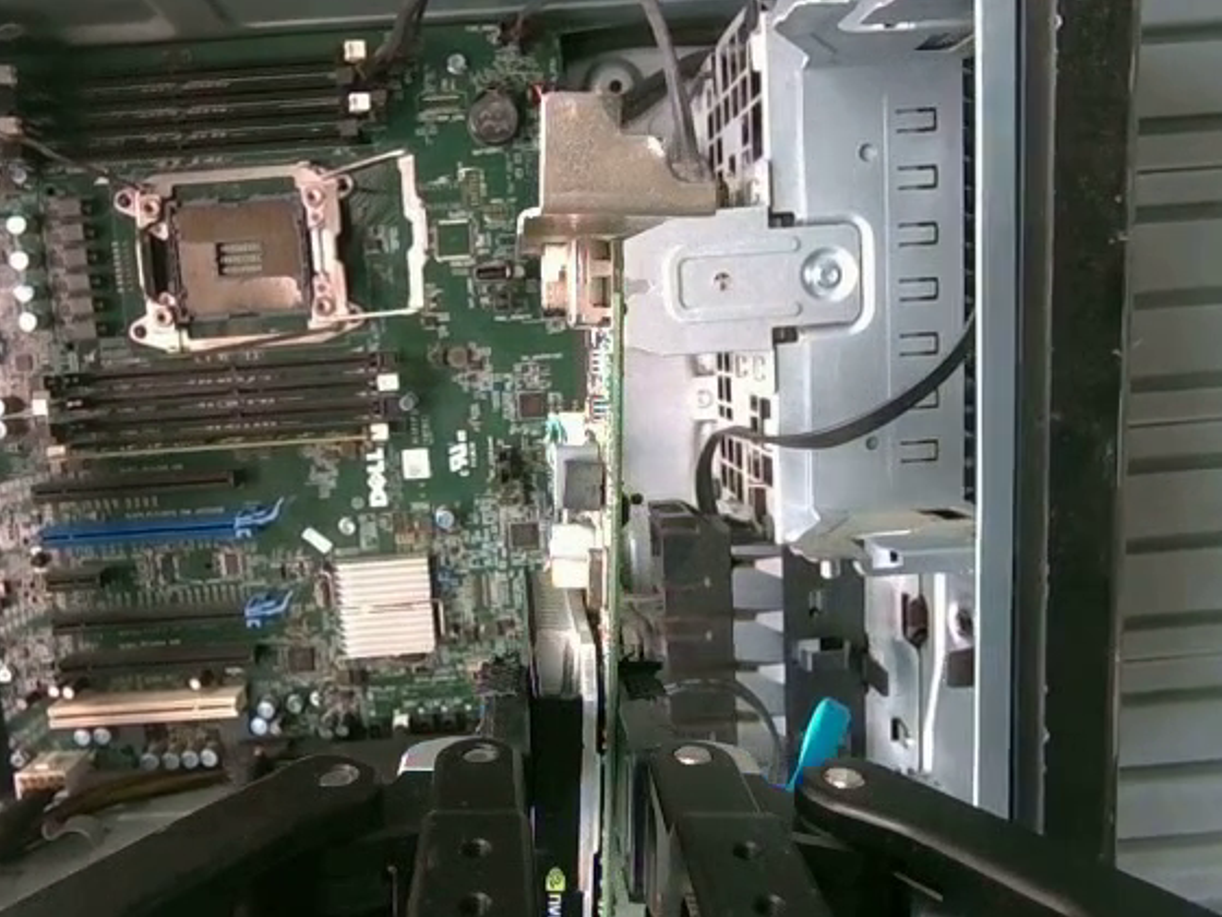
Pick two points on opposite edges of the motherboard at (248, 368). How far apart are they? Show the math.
Physical span ≈ 30.9 cm
Opposite edges: (204, 45), (299, 737)
Span in the image = √((299 − 204)² + (737 − 45)²) = 698 px
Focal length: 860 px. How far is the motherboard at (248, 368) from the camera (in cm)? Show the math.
Distance = focal length × physical span ÷ span in the image = 860 × 30.9 ÷ 698 = 38.1 cm
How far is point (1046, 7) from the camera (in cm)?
22.3
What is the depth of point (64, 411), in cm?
37.1
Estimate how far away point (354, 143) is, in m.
0.364
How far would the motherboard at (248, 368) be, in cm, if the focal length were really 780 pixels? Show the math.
Distance = focal length × physical span ÷ span in the image = 780 × 30.9 ÷ 698 = 34.5 cm
